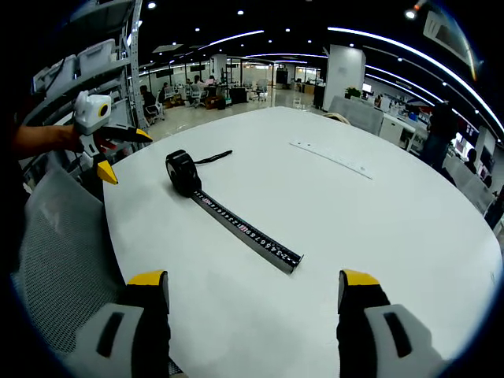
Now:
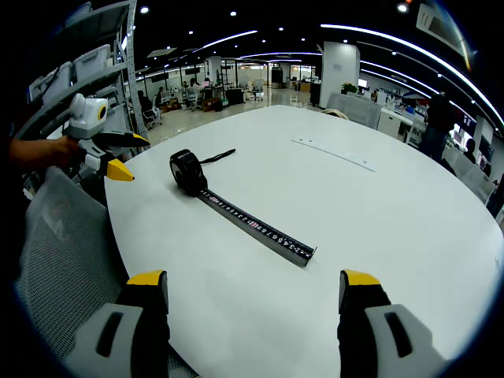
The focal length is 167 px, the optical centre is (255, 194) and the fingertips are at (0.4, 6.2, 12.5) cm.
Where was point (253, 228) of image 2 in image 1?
[243, 232]
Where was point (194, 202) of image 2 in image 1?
[188, 203]
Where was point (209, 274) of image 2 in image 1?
[203, 276]
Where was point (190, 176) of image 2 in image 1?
[184, 176]
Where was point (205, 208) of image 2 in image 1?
[198, 209]
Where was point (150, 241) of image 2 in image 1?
[145, 240]
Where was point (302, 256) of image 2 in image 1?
[289, 262]
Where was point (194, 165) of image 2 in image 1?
[189, 166]
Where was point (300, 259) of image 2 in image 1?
[286, 266]
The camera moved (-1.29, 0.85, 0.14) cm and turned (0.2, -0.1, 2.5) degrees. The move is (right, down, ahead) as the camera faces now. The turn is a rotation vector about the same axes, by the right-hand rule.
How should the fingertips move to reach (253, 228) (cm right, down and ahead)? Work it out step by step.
In image 1: (243, 232)
Lens distortion: small
Without the rotation = (243, 232) rotated by (-0.2, 0.1, -2.5) degrees = (245, 233)
Disparity in x = 245 - 253 = -8 px, too small to triangulate
Estimated depth ≈ 25.2 cm
Right of the camera = (x - centre x) × depth / focal length = (253 - 255) × 25.2 / 167 = -0.3 cm
Down from the camera = (y - centre y) × depth / focal length = (228 - 194) × 25.2 / 167 = 5.1 cm
Offset = (right, down, depth) - fingertips = (-0.3, 5.1, 25.2) - (0.4, 6.2, 12.5) = (-0.7, -1.1, 12.7) cm
Is that point where the fingertips would close? no
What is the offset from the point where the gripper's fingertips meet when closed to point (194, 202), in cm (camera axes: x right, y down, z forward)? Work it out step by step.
In image 1: (188, 203)
Lens distortion: small
Without the rotation = (188, 203) rotated by (-0.2, 0.1, -2.5) degrees = (189, 206)
Disparity in x = 189 - 194 = -5 px, too small to triangulate
Estimated depth ≈ 31.6 cm
Right of the camera ≈ -11.9 cm
Down from the camera ≈ 1.6 cm
Offset = (right, down, depth) - fingertips = (-11.9, 1.6, 31.6) - (0.4, 6.2, 12.5) = (-12.3, -4.6, 19.1) cm
Is that point where the fingertips would close? no
